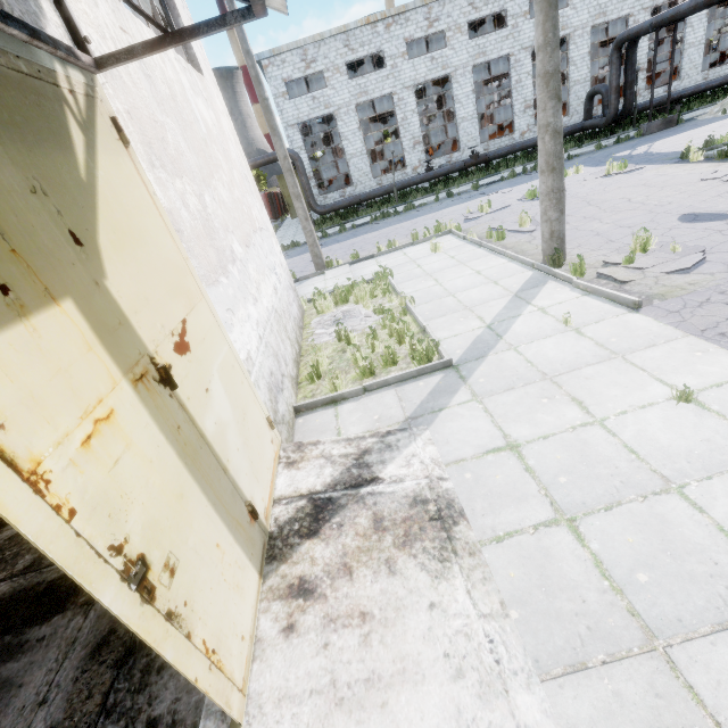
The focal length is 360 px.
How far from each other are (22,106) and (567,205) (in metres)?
14.4

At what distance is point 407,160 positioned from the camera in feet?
95.5

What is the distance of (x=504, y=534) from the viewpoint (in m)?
3.31

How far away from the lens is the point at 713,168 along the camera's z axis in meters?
11.4

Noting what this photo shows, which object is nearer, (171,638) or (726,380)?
(171,638)

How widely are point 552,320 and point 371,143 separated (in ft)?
151

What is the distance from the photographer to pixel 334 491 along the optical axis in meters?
3.95

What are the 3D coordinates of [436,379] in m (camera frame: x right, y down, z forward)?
(1.14, 0.24, 5.73)

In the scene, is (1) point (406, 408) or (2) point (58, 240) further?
(1) point (406, 408)

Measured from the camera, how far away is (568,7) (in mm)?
25859

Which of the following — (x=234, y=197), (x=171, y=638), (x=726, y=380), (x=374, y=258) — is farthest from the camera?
(x=374, y=258)

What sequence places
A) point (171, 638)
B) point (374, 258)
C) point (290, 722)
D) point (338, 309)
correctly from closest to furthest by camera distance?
point (171, 638) → point (290, 722) → point (338, 309) → point (374, 258)

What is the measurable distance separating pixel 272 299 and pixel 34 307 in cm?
525

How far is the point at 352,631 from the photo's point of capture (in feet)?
8.97

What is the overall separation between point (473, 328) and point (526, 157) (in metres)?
28.0

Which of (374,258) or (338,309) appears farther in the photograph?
(374,258)

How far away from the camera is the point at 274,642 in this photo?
8.89ft

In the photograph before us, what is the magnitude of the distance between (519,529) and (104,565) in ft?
10.3

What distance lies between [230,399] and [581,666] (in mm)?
3432

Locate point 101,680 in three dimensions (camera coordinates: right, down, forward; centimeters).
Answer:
(-201, 242, 279)

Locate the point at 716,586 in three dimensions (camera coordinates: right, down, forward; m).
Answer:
(2.48, 1.57, 2.56)

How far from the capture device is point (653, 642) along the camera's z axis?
7.90ft

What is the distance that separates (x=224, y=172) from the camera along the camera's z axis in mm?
6270
